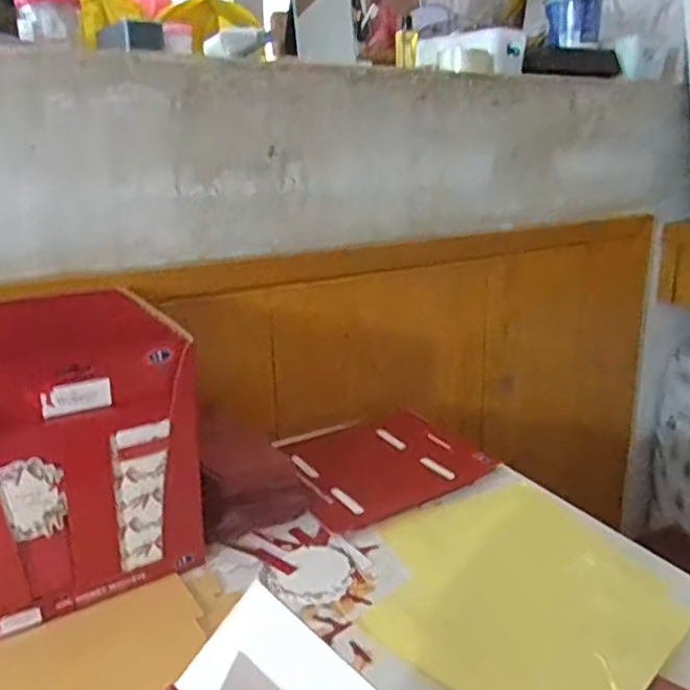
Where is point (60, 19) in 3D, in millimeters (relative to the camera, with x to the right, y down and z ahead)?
(-400, -458, 914)

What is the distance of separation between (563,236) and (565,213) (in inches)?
1.75

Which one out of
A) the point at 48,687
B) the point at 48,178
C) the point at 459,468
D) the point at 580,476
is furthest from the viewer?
the point at 580,476

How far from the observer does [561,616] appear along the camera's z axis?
1.882ft

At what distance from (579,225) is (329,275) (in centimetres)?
55.7

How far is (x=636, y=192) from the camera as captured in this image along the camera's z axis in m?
1.273

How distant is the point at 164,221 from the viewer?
805 mm

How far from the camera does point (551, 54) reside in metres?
1.277

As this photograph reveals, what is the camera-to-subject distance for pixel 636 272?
131.3cm

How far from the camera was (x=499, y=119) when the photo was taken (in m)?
1.045

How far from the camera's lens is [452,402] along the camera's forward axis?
1.122m

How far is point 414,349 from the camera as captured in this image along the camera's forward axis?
1.072 m

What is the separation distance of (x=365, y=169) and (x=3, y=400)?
60.8 centimetres

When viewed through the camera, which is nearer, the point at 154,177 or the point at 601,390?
the point at 154,177

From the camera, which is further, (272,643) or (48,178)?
(48,178)

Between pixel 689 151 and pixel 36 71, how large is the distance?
3.729ft

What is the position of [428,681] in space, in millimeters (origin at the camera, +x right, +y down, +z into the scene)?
(66, 265, 521)

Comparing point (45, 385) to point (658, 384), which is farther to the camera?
point (658, 384)

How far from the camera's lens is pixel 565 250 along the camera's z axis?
1.275 metres

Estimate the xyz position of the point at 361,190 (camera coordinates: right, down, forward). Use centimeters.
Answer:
(2.5, -22.9, 96.3)

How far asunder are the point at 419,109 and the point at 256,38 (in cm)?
27.1

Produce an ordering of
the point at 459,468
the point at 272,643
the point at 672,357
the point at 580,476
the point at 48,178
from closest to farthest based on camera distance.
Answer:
the point at 272,643
the point at 48,178
the point at 459,468
the point at 672,357
the point at 580,476

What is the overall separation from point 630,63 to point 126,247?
3.292 feet
